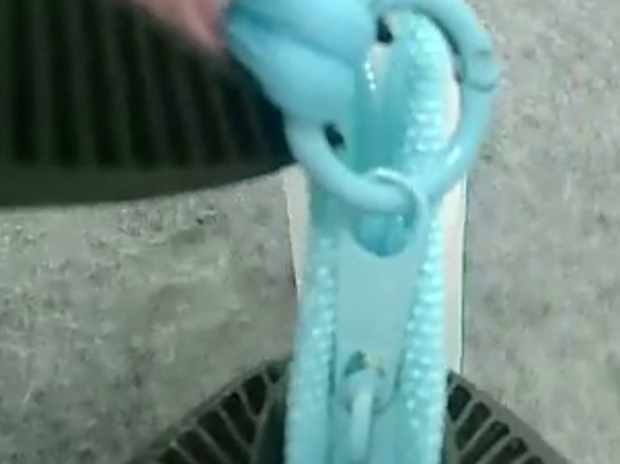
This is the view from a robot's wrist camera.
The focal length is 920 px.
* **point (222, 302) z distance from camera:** 26 centimetres
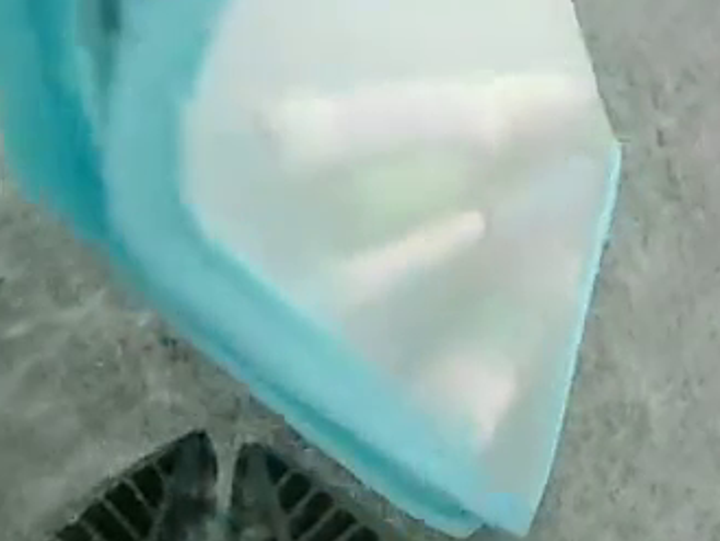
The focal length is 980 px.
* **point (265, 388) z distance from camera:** 23 centimetres
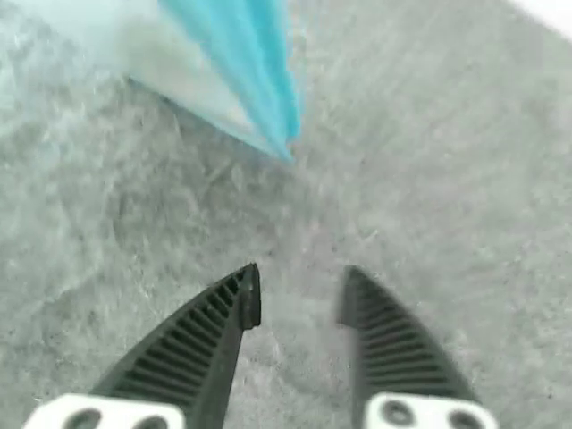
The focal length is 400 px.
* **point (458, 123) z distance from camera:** 30 centimetres
